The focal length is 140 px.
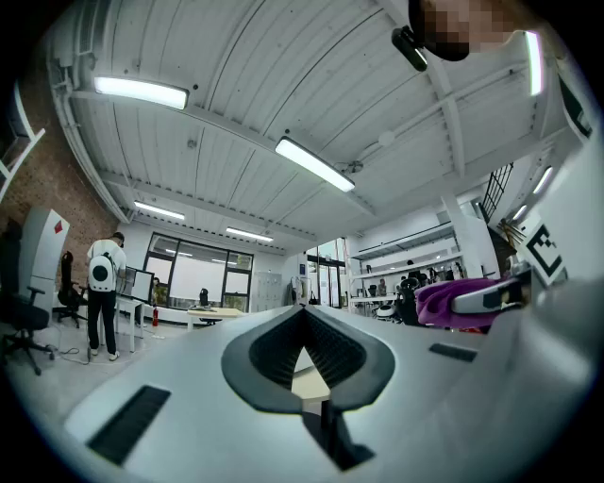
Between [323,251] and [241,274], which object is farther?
[323,251]

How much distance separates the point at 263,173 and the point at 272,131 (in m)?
0.735

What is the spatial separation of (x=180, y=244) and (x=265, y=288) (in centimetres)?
315.2

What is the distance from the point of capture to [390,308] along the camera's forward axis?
6.469 ft

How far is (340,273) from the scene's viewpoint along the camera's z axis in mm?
6830

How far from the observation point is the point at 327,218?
3.479 meters

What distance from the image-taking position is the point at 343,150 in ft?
5.667

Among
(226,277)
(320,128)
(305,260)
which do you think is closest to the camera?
(320,128)

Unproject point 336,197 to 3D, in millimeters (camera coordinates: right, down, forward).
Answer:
(671, -797, 2725)

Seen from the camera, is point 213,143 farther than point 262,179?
No

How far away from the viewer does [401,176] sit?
2084 mm

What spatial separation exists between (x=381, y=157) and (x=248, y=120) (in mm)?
1857

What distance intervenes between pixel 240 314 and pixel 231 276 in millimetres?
2644

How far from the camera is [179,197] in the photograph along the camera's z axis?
7.649 ft

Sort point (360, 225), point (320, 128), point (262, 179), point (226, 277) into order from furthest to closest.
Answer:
point (226, 277)
point (360, 225)
point (262, 179)
point (320, 128)

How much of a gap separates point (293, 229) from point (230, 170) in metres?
2.348

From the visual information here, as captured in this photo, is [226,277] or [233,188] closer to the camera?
[233,188]

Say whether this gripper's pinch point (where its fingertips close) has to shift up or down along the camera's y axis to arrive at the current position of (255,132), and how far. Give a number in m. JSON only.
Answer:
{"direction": "up", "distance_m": 1.331}

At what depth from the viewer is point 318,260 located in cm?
627.2

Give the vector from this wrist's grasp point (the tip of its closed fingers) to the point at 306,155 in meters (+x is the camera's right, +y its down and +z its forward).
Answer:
(0.032, -0.960, 1.321)

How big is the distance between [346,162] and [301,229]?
2470mm

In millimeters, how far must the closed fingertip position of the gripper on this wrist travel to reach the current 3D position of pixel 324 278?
6573

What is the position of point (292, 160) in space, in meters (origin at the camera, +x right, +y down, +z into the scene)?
(-0.132, -0.965, 1.652)

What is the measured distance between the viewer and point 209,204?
270.8 centimetres

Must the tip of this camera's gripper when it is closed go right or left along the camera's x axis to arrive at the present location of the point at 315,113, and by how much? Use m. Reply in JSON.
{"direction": "right", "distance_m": 0.137}

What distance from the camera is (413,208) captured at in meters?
2.488

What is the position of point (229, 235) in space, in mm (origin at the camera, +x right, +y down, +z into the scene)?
(-2423, -77, 4432)
